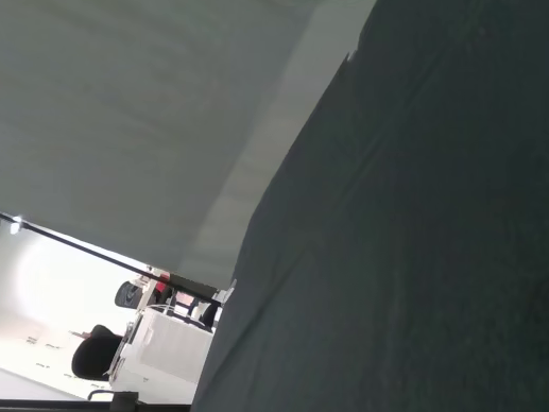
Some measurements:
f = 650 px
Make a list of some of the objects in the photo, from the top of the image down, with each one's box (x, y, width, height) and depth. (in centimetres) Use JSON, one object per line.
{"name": "black office chair", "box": [115, 281, 28, 28], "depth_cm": 669.6}
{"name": "white desk", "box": [109, 297, 104, 107], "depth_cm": 275.9}

